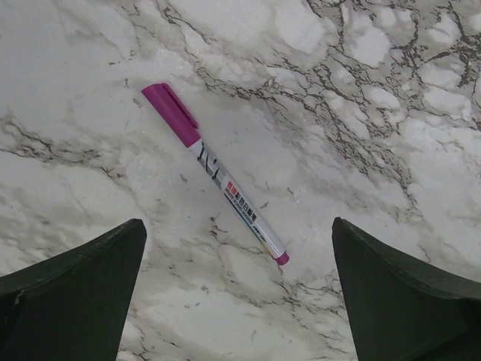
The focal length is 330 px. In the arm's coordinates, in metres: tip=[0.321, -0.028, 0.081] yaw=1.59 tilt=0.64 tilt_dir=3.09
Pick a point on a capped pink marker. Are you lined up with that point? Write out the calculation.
Capped pink marker: at (221, 177)
Spot straight below the gripper: (236, 193)
Error right in the picture: about -0.010 m
Error up in the picture: about 0.011 m
Picture right, in the arm's axes = (cos(yaw), sin(yaw)) = (cos(1.59), sin(1.59)) = (-0.019, 1.000)
Picture up, in the arm's axes = (-sin(yaw), cos(yaw)) = (-1.000, -0.019)
Move = error right * picture right + error up * picture up = -0.010 * (-0.019, 1.000) + 0.011 * (-1.000, -0.019) = (-0.011, -0.010) m
Target = tip + move = (0.321, -0.028) + (-0.011, -0.010) = (0.310, -0.038) m
Length of the move = sqrt((-0.011)^2 + (-0.010)^2) = 0.015 m
Lined up (within 0.02 m)? 0.015 < 0.02, so yes
